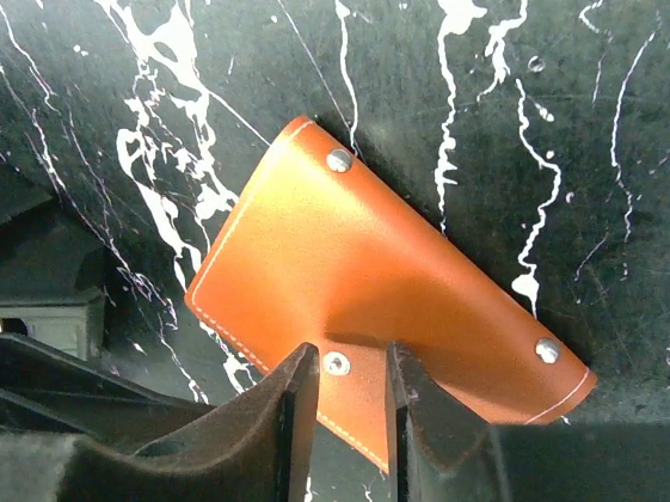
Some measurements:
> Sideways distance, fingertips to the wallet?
0.5 cm to the left
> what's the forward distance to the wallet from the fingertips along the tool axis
1.8 cm
